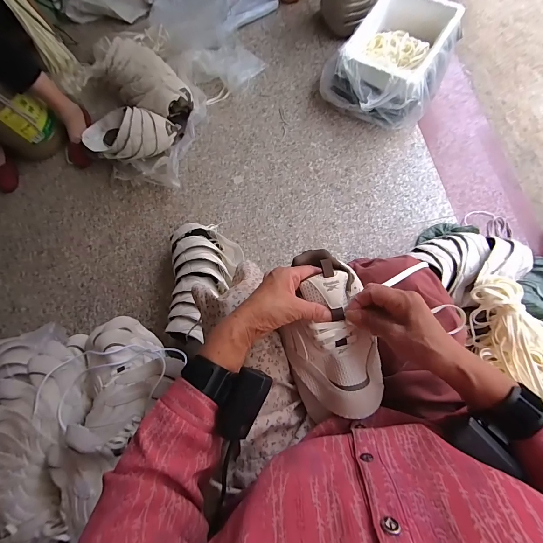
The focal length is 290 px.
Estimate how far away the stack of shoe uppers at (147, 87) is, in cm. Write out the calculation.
Edges: (104, 55), (193, 109)
Real size ≈ 35.0 cm
Apparent size = sqrt((193 - 104)^2 + (109 - 55)^2) = 104 px
Depth = focal length * real size / apparent size = 290 * 35.0 / 104 = 97.6 cm
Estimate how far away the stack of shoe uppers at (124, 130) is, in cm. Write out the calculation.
Edges: (90, 125), (172, 145)
Real size ≈ 27.6 cm
Apparent size = sqrt((172 - 90)^2 + (145 - 125)^2) = 84 px
Depth = focal length * real size / apparent size = 290 * 27.6 / 84 = 95.3 cm
